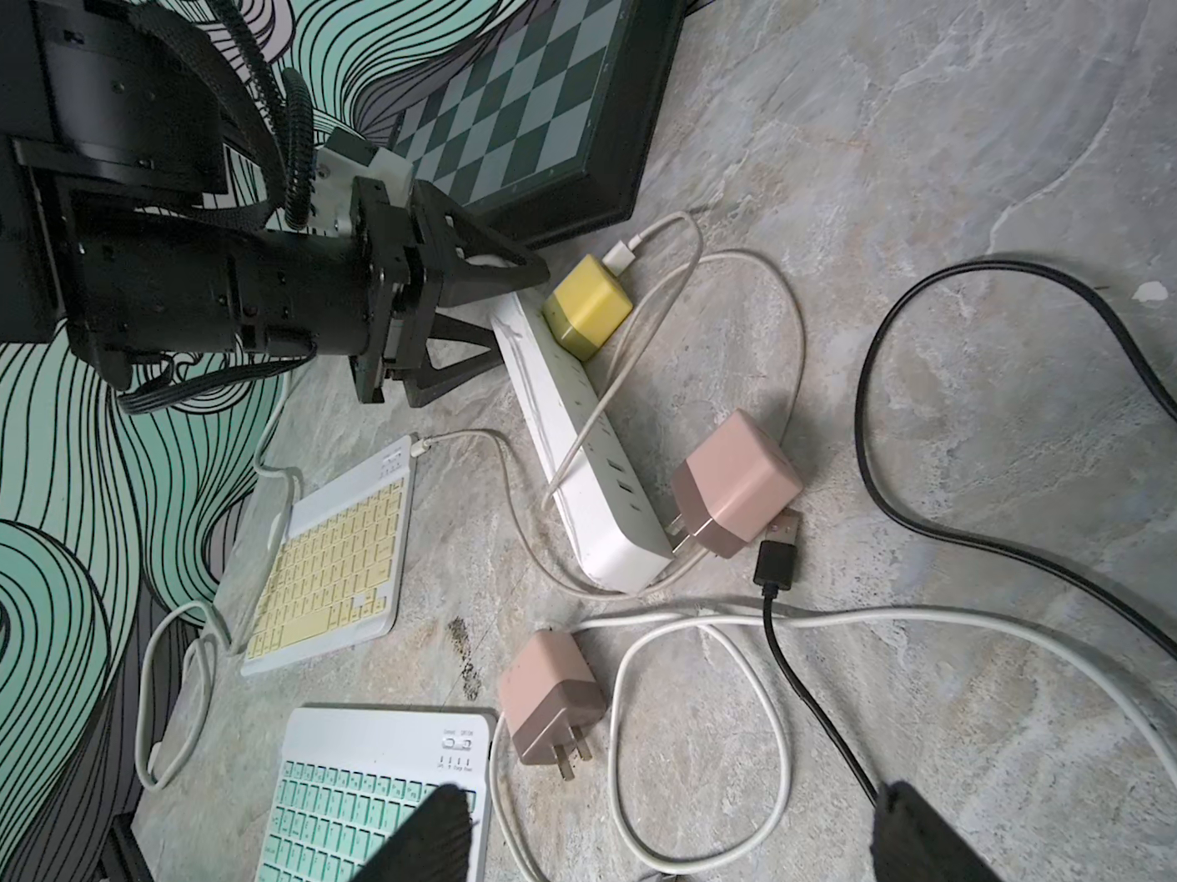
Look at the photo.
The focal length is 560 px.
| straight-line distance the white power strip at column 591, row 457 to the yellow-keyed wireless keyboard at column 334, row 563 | 32 cm |
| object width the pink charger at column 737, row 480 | 5 cm |
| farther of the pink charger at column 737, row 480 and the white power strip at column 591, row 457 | The white power strip |
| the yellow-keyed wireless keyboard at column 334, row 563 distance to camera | 47 cm |
